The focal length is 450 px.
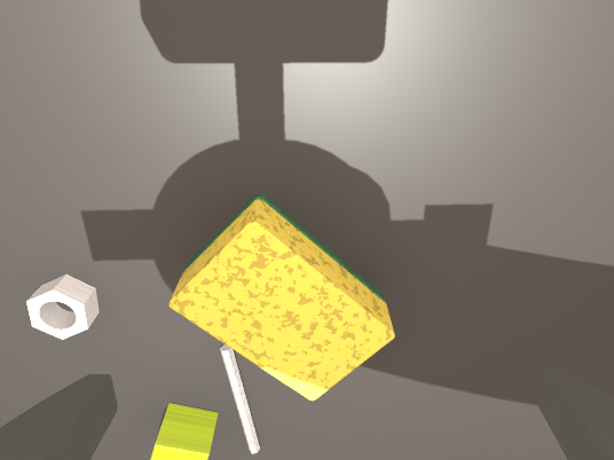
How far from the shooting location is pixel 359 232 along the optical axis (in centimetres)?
21.8

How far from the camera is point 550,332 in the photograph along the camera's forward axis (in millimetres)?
247

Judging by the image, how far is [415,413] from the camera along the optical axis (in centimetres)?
27.5

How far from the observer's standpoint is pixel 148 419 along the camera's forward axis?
0.274 meters

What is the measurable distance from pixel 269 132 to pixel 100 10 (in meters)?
0.078

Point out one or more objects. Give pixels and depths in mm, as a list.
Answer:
- nut (58,316): 233 mm
- sponge (283,300): 196 mm
- block (182,445): 247 mm

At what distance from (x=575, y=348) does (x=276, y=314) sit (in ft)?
0.594

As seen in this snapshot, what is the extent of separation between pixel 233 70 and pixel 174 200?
0.216ft

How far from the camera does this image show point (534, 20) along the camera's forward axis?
17.4 cm

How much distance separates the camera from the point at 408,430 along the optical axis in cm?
28.2

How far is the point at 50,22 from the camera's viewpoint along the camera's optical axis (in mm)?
177

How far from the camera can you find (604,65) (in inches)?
7.15

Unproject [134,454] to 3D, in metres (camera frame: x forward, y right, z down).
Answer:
(0.288, -0.106, 0.139)

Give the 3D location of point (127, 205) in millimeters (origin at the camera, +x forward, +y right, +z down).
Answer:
(211, -82, -11)

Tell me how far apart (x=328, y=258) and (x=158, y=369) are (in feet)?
0.397
